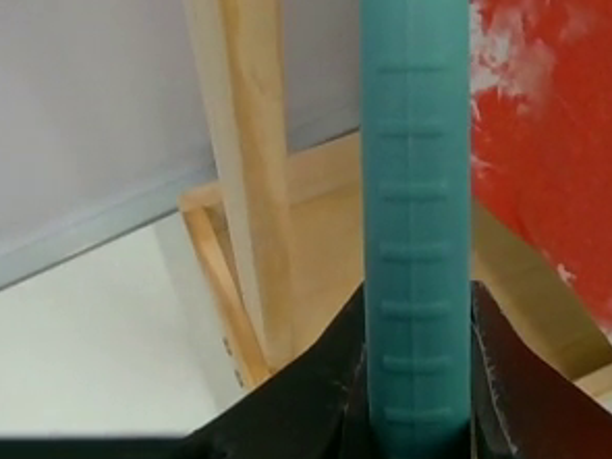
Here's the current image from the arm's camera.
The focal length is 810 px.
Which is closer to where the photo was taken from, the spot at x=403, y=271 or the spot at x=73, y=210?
the spot at x=403, y=271

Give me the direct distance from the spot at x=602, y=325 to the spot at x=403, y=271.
36.2 centimetres

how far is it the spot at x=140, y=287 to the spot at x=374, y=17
Roughly 53.2 centimetres in a straight line.

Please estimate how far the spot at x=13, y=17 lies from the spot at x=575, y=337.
Just about 40.6 centimetres.

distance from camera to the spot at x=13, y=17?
I'd say 43.7 centimetres.

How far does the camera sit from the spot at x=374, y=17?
The camera is 7.3 centimetres from the spot at x=374, y=17.

